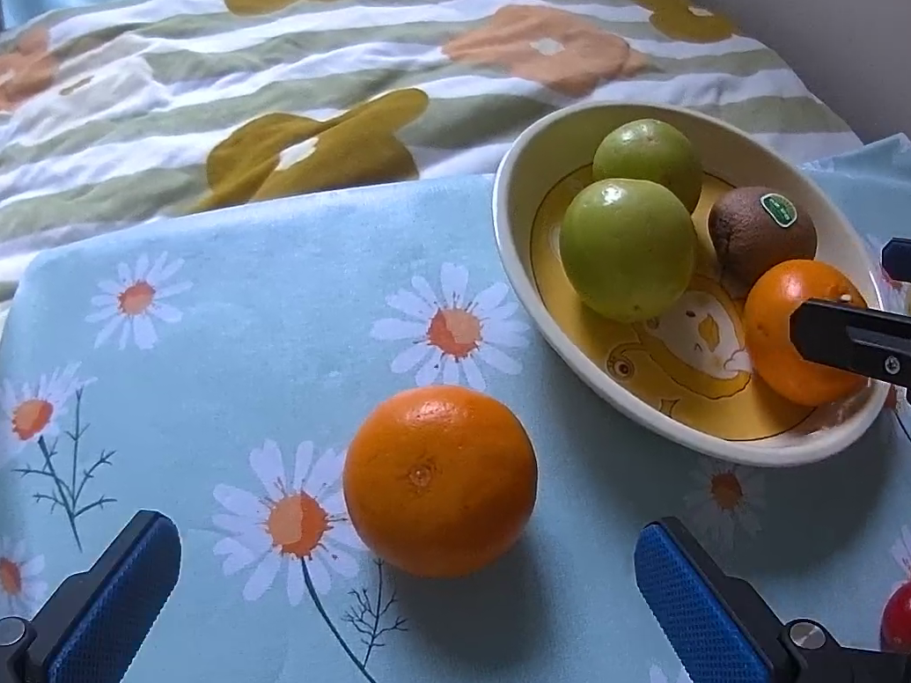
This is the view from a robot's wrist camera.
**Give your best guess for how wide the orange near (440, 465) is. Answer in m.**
0.054 m

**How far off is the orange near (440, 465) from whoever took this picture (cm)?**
14.2 cm

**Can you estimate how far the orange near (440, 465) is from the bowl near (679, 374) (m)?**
0.116 m

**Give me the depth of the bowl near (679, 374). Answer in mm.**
197 mm

